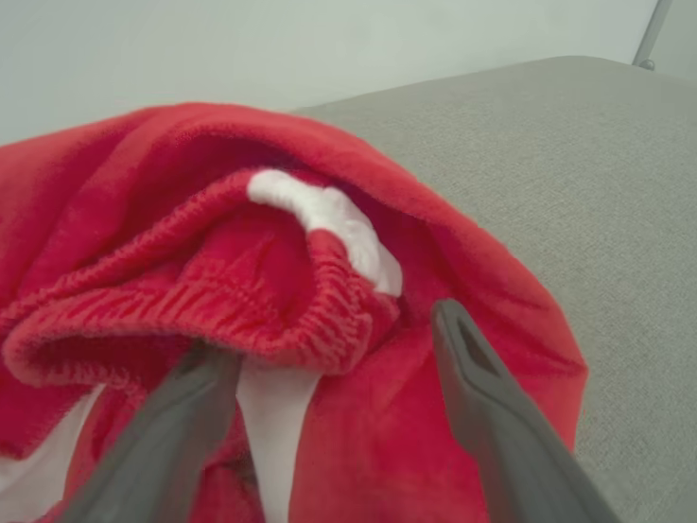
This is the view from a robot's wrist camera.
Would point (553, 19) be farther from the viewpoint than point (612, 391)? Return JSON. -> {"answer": true}
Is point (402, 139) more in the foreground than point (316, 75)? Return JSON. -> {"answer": true}
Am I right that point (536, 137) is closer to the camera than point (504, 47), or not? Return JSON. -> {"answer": true}
